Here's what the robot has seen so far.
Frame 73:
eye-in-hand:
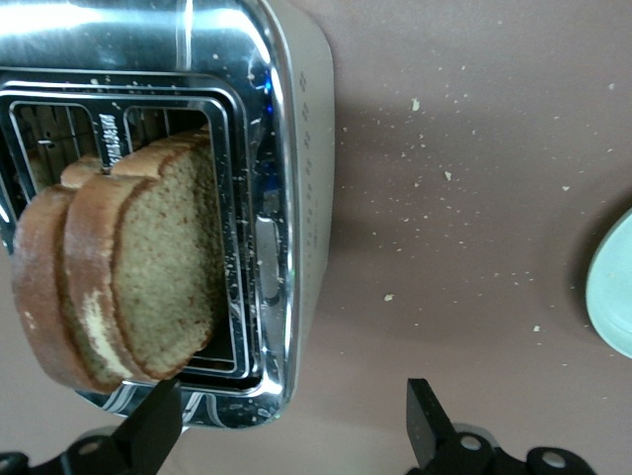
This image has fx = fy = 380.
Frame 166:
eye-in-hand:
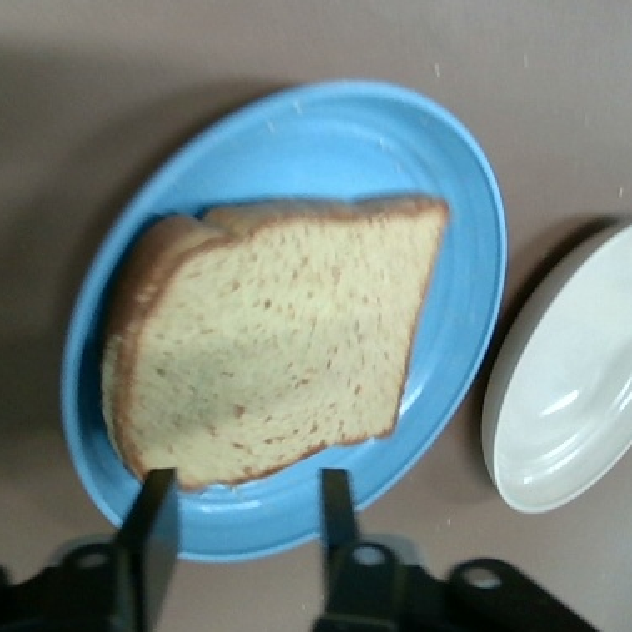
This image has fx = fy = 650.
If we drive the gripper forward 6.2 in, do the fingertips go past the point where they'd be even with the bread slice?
yep
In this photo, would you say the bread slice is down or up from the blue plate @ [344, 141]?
down
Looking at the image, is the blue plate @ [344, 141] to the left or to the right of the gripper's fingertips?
right
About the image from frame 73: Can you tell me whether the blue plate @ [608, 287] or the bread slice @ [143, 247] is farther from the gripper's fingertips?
blue plate
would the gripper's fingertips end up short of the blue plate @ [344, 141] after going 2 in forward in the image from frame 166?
yep
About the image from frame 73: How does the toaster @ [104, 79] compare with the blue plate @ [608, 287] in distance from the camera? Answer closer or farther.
closer
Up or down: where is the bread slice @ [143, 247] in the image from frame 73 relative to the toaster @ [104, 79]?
down
